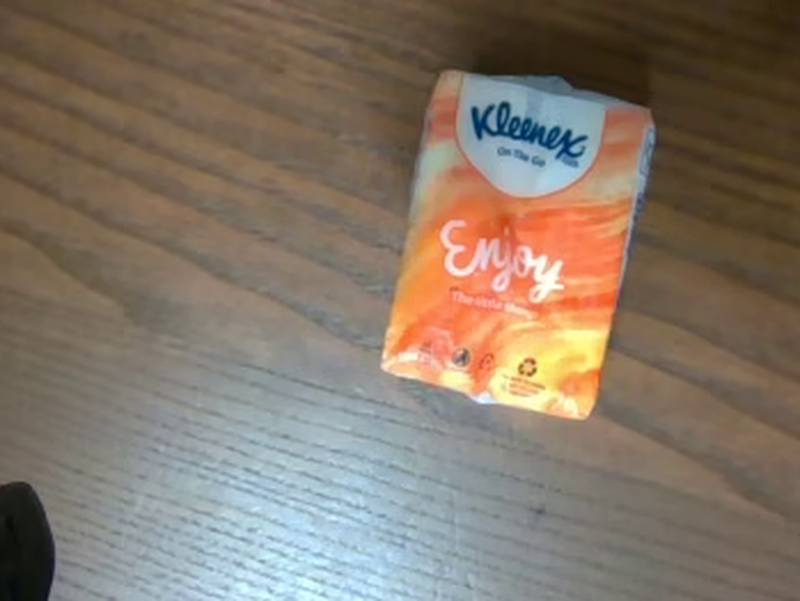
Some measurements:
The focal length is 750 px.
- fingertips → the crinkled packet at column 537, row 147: 0.104 metres.
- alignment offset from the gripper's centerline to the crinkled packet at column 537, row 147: 0.029 metres to the right, then 0.023 metres up.
